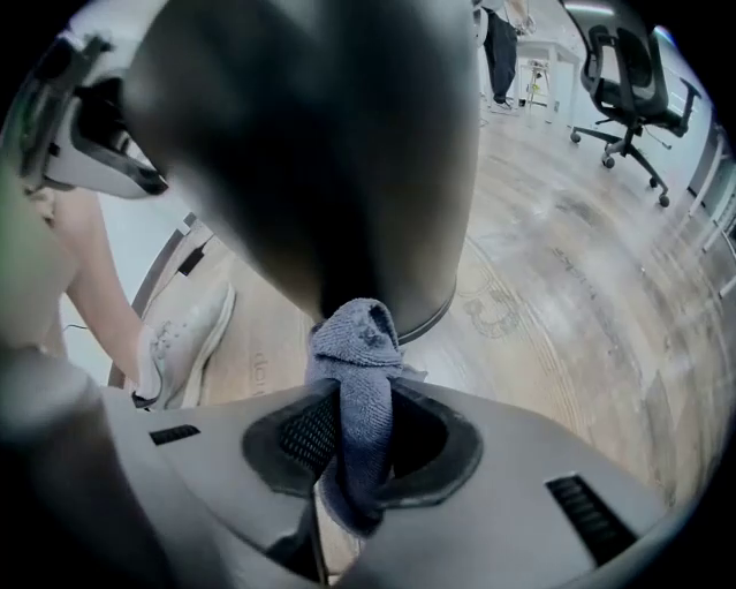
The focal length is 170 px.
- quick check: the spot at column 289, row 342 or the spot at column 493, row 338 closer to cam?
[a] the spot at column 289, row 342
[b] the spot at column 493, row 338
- [b]
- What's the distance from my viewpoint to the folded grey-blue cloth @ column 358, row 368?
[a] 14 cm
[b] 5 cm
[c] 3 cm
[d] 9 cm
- [d]
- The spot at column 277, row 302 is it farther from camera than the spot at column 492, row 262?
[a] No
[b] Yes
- [b]
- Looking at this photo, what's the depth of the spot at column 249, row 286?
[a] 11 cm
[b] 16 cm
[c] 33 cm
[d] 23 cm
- [c]
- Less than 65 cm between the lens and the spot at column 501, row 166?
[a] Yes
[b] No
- [a]
